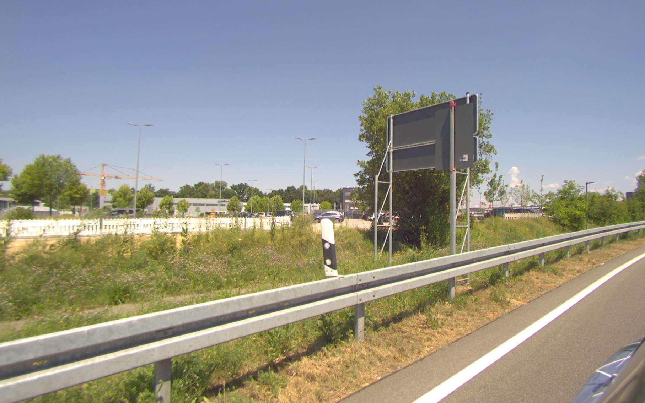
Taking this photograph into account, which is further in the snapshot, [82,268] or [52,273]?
[82,268]

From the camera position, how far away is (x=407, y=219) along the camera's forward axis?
58.5 feet

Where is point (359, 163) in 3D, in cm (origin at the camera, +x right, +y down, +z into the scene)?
(183, -181, 1747)

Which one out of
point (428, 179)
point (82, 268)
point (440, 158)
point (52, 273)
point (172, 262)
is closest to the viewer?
point (440, 158)

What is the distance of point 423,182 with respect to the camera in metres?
17.4

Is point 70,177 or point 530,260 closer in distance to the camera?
point 530,260

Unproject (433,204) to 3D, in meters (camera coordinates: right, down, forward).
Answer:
(5.70, 0.14, 18.03)

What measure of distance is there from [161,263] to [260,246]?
369 centimetres

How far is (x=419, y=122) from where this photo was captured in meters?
7.74

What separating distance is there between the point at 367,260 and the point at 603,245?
26.9 feet

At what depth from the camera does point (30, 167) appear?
58807 mm

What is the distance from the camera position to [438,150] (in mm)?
5380

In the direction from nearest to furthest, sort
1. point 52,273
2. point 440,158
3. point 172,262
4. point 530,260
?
point 440,158
point 530,260
point 52,273
point 172,262

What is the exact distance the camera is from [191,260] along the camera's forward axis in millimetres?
11523

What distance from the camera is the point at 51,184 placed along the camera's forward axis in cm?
6046

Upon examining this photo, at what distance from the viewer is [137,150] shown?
36.1 metres

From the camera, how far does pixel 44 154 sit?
61.1 meters

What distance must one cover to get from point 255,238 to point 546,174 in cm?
2830

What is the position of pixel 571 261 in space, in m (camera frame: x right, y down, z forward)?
(6.06, 1.41, 8.56)

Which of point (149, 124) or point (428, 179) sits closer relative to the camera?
point (428, 179)

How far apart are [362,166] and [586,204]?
24.8 m

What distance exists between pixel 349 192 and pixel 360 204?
0.81 metres

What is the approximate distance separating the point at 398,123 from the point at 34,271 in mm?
9673
